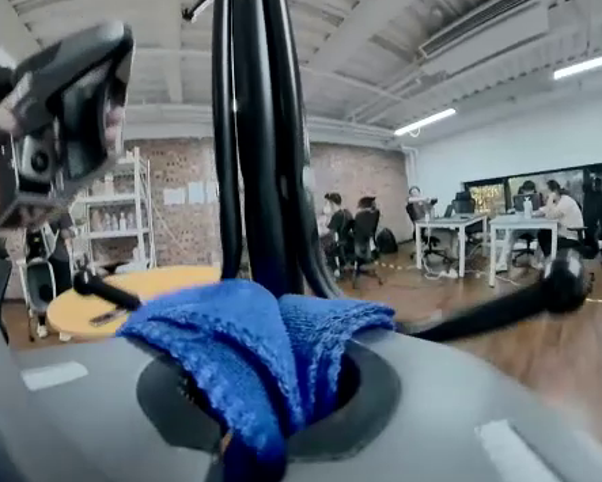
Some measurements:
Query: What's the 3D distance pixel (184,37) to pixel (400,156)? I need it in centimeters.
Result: 562 cm.
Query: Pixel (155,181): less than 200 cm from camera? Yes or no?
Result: No.
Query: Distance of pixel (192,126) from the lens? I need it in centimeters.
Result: 270 cm.
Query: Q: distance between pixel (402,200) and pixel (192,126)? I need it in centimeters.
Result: 529 cm.
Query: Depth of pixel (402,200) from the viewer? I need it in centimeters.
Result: 530 cm.
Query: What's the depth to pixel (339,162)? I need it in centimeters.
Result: 419 cm.
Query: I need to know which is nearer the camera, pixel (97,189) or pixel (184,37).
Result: Pixel (184,37).
